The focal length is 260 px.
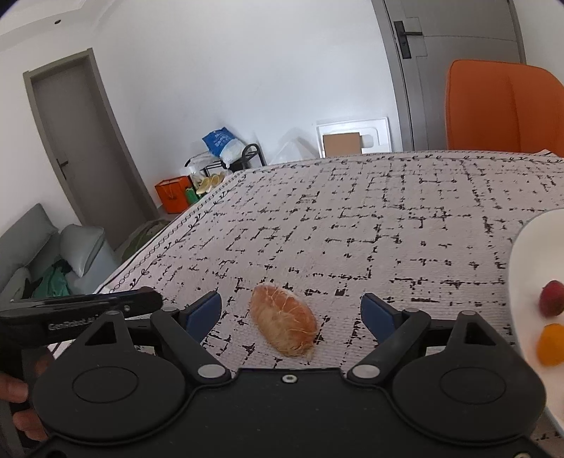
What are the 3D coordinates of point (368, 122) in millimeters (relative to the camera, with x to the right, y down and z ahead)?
(476, -673, 1454)

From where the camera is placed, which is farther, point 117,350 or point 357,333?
point 357,333

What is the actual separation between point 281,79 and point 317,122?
0.379m

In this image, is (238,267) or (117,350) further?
(238,267)

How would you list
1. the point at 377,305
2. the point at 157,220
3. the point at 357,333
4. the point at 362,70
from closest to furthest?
the point at 377,305, the point at 357,333, the point at 362,70, the point at 157,220

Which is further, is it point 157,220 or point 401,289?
point 157,220

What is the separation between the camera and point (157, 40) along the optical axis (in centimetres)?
154.3

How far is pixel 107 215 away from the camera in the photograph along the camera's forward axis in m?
2.129

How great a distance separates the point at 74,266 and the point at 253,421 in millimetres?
1731

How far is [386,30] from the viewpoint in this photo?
1062 millimetres

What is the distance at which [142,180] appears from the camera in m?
2.381

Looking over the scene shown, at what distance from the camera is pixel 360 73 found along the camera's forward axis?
4.266 feet

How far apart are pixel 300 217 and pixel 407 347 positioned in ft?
0.809

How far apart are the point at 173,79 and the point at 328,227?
217.8 cm

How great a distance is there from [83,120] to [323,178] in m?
2.647

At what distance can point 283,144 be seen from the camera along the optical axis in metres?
1.795

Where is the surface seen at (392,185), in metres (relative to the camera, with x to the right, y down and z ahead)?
(0.126, -0.058, 0.303)

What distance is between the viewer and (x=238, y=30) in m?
1.364

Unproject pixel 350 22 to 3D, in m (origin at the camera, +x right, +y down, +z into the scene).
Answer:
(0.349, -1.210, 1.115)

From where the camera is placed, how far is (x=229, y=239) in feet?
1.001

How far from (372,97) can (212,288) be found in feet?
5.004

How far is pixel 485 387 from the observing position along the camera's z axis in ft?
0.133

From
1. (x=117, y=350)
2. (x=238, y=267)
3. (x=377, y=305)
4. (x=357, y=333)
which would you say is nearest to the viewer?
(x=117, y=350)
